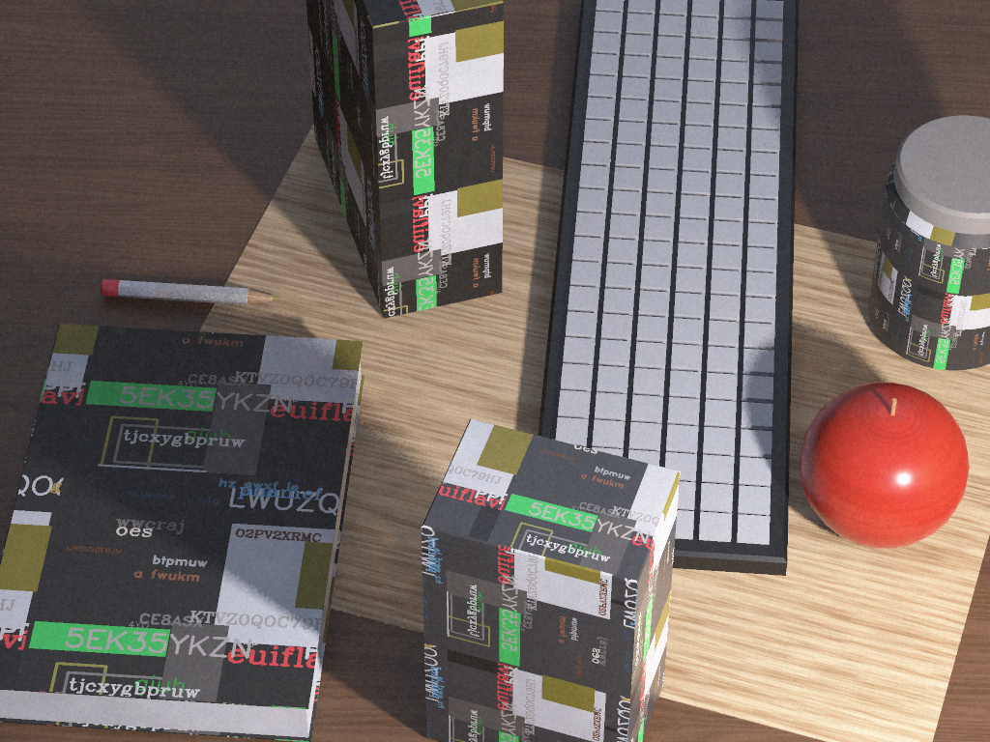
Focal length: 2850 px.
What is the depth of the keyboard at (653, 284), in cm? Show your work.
Physical size ≈ 12.9 cm
Endpoints: (553, 283), (792, 287)
Size in the image = √((792 - 553)² + (287 - 283)²) = 239 px
Distance from the camera = focal length × physical size / size in the image = 2850 × 12.9 / 239 = 153.8 cm
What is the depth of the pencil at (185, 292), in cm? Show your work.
Physical size ≈ 9.9 cm
Endpoints: (100, 287), (281, 299)
Size in the image = √((281 - 100)² + (299 - 287)²) = 181 px
Distance from the camera = focal length × physical size / size in the image = 2850 × 9.9 / 181 = 155.9 cm
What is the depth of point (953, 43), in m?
1.699
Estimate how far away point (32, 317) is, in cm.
154.6
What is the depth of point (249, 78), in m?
1.677
